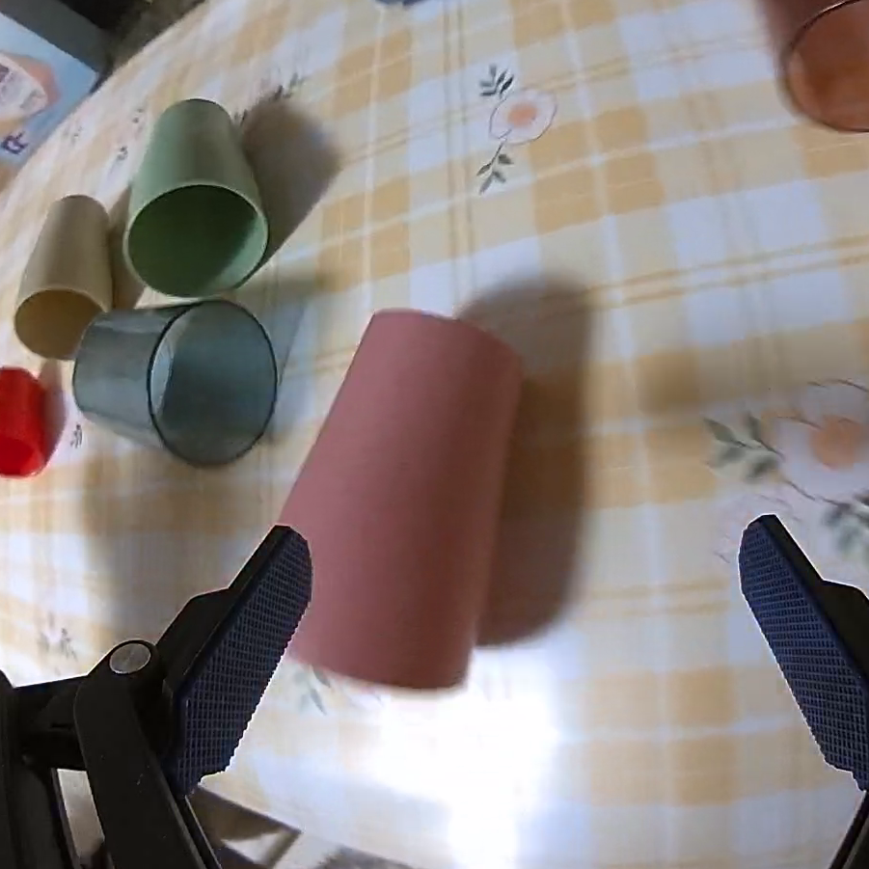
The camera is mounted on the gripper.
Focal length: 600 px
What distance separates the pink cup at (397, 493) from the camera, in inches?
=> ~6.2in
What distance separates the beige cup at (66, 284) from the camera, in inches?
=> ~10.8in
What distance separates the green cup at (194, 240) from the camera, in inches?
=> ~10.9in
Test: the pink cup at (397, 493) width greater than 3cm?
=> yes
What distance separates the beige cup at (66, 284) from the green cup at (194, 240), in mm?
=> ~96mm
